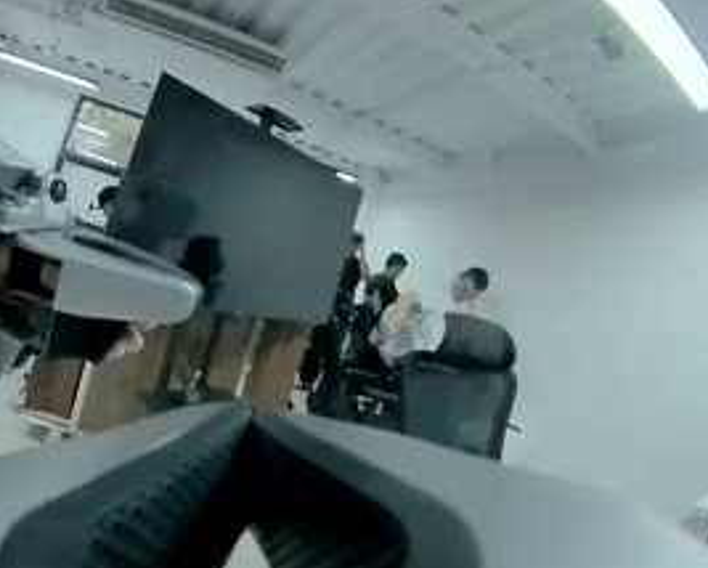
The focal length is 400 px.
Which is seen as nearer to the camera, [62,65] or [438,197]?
[62,65]

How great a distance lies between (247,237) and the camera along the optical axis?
1.493m

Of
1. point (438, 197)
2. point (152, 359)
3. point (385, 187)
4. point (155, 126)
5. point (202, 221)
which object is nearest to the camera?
point (155, 126)

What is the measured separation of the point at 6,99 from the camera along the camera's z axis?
2897 mm

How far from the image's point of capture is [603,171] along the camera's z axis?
3.131 meters

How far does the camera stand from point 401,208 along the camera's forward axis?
17.417ft

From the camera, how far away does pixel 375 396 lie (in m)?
2.689

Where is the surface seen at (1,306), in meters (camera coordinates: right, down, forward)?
(-0.195, 0.022, 0.173)

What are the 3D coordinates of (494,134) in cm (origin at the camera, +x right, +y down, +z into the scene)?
(142.7, -140.4, 379.0)

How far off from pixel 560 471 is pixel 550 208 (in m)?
2.108

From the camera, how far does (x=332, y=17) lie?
2.396 metres

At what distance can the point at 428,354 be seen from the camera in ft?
4.363

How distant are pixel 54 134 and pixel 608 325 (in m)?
5.373

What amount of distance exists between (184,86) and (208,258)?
611 mm

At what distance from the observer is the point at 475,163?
171.60 inches

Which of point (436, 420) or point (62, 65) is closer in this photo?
point (436, 420)

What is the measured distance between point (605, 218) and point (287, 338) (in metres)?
2.646

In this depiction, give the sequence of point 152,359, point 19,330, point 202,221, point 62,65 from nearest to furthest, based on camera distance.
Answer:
1. point 19,330
2. point 202,221
3. point 152,359
4. point 62,65

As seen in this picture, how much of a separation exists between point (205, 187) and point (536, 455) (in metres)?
3.183

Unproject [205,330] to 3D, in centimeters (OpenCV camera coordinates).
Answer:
(-63.5, 21.9, 168.2)

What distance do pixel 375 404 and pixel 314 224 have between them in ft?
4.819

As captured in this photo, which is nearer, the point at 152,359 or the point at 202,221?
the point at 202,221

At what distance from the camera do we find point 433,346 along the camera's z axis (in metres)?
1.358
